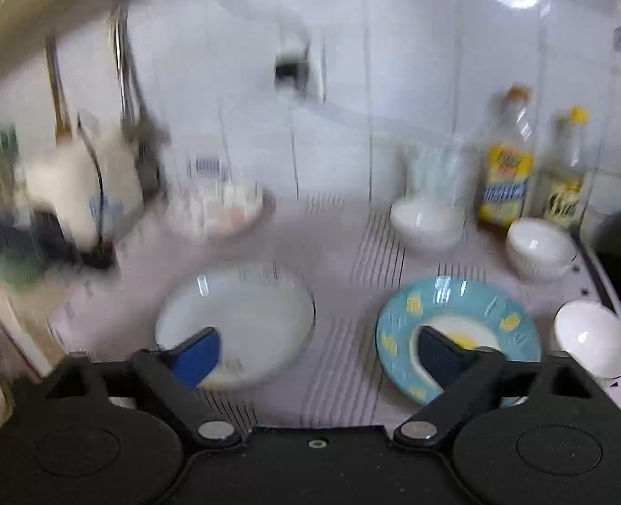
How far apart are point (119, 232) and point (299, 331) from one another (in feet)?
1.54

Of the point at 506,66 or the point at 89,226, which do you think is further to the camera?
the point at 89,226

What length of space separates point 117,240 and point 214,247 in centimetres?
22.7

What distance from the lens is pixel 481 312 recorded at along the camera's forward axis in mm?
390

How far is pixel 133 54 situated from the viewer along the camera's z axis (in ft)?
1.89

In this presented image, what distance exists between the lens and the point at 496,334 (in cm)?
36.5

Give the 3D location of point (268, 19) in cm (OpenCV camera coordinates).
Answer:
(-7.6, -39.8, 48.2)

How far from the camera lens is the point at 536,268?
403mm

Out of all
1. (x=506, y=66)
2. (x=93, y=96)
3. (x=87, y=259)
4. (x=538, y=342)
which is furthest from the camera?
(x=93, y=96)

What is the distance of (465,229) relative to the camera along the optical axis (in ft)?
1.80

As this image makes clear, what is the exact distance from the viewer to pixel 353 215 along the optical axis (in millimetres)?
611

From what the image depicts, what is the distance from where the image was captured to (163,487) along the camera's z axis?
40 millimetres

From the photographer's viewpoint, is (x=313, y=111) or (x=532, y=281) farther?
(x=313, y=111)

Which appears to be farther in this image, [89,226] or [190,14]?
[89,226]

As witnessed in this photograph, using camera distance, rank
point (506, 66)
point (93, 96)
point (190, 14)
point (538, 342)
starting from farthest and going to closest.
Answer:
point (93, 96), point (190, 14), point (506, 66), point (538, 342)

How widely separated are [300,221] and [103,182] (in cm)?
40.5

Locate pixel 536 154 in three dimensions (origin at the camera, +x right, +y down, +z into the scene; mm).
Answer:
(401, -177, 495)

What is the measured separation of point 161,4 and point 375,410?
29.85 inches

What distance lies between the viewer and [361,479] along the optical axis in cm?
4.6

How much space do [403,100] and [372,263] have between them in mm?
281

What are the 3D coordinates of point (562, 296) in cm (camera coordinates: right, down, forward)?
(37.8, 6.6, 40.8)

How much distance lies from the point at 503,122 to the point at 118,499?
0.63 m

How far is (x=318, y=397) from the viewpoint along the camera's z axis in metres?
0.34
